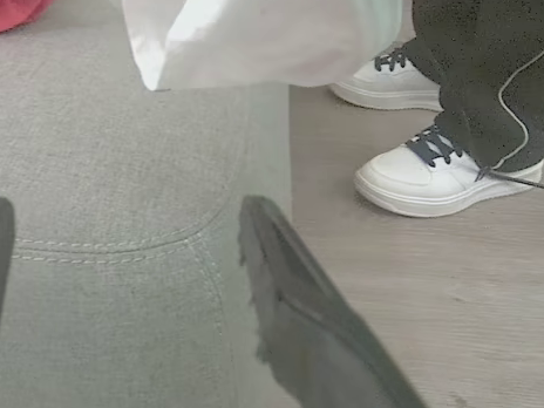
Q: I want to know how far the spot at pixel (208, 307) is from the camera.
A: 12.3 inches
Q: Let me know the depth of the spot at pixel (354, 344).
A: 3.1 inches
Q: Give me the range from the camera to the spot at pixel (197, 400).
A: 13.1 inches
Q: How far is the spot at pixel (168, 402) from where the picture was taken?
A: 12.8 inches
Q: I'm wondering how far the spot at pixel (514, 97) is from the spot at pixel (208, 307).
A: 24.5 inches
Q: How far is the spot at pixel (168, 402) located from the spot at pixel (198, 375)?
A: 0.9 inches
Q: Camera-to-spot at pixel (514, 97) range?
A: 31.5 inches
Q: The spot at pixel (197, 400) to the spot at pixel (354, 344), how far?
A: 10.8 inches
